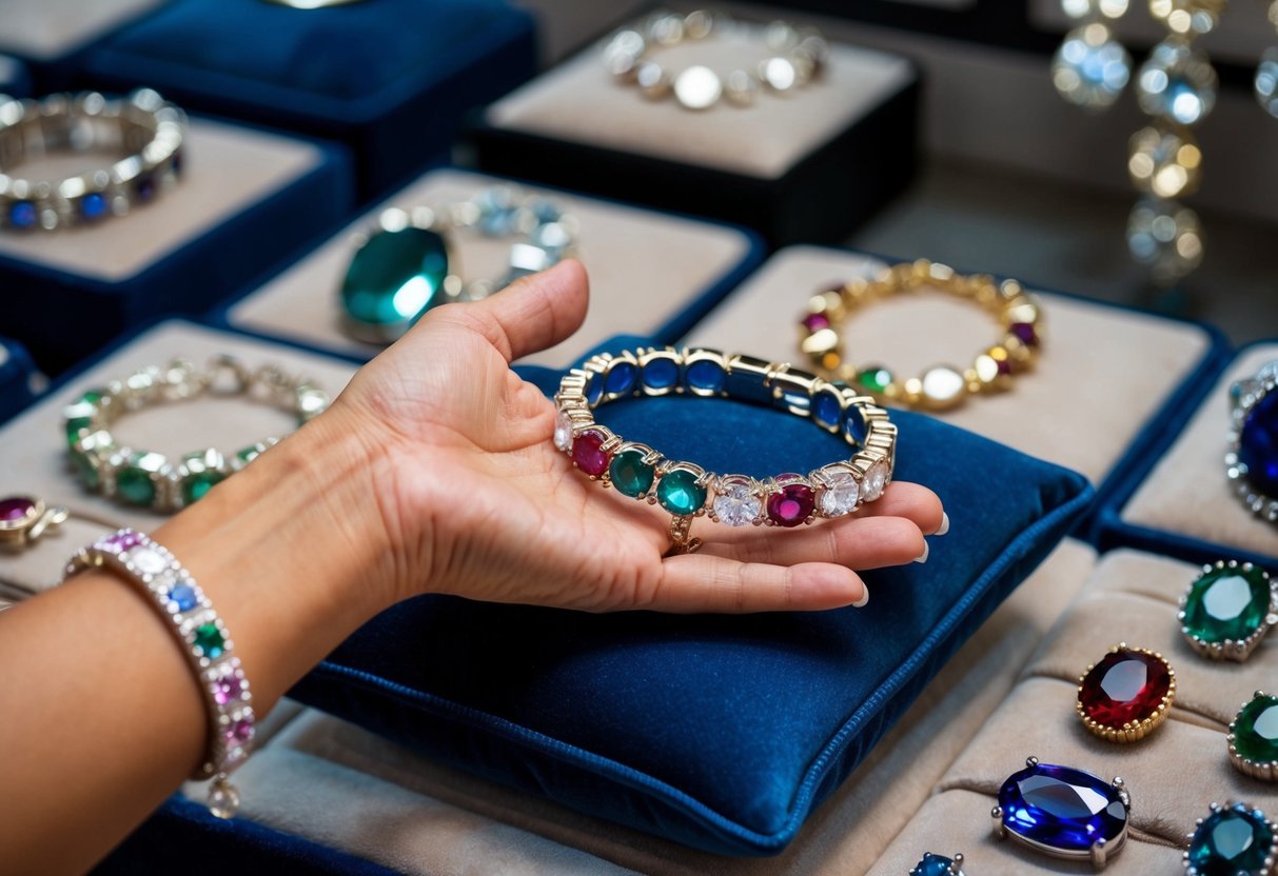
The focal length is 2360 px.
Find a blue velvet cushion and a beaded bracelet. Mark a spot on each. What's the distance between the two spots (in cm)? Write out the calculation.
Blue velvet cushion: pixel (708, 676), depth: about 49.5 cm
Beaded bracelet: pixel (704, 483), depth: about 50.1 cm
Offset in the image plane: about 4.0 cm
Depth offset = 50.1 - 49.5 = 0.6 cm
Distance = sqrt(offset in the image plane^2 + depth offset^2) = sqrt(4.0^2 + 0.6^2) = 4.0 cm
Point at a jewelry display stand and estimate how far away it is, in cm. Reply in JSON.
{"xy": [604, 251], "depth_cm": 74.5}
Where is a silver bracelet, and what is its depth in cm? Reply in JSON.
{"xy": [196, 649], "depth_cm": 46.5}
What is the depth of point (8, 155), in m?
0.807
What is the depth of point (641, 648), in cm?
50.3
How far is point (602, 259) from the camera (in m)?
0.739
